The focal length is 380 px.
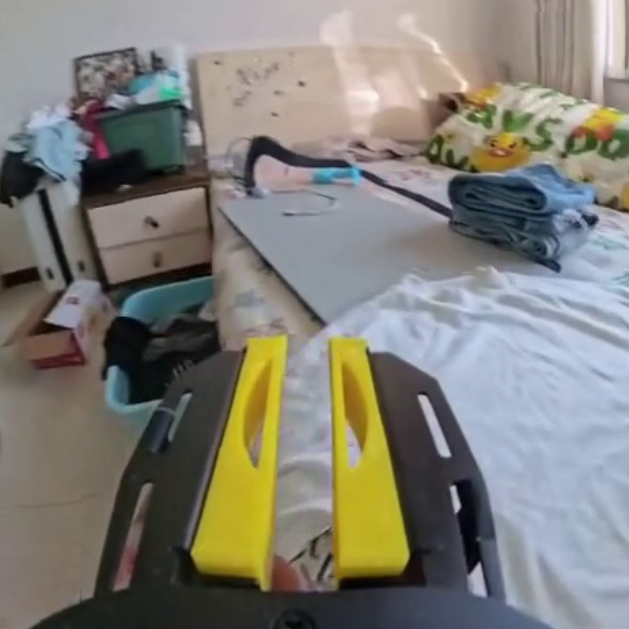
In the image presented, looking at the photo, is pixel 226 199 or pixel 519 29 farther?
pixel 519 29

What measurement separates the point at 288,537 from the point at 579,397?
30.1 cm

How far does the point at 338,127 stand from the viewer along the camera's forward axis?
1.84m

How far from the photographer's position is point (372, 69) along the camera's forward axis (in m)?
1.80

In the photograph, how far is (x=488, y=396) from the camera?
0.34 metres

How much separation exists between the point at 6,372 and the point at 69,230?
620mm

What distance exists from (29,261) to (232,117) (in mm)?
1365

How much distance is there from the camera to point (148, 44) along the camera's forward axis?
148.3cm

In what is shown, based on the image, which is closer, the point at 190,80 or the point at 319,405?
the point at 319,405

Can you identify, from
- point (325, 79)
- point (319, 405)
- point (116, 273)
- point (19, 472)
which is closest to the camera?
point (319, 405)

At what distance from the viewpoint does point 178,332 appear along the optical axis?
3.092 ft

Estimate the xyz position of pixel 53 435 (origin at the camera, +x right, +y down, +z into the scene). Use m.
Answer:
(-0.730, 0.333, 0.881)

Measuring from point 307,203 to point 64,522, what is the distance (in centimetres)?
100.6

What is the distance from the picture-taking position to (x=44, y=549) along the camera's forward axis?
59.0 centimetres

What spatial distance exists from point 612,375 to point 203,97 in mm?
1900

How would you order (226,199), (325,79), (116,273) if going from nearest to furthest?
(226,199)
(116,273)
(325,79)

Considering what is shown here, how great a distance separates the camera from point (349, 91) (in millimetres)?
1804

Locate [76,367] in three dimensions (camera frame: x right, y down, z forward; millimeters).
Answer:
(-815, 176, 1146)

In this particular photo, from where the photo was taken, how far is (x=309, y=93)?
5.742 feet

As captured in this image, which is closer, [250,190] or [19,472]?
[19,472]

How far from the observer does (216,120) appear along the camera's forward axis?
5.474 ft

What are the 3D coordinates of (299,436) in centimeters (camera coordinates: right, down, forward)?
(-1.3, 10.8, 32.7)

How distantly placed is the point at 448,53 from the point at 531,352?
2229mm
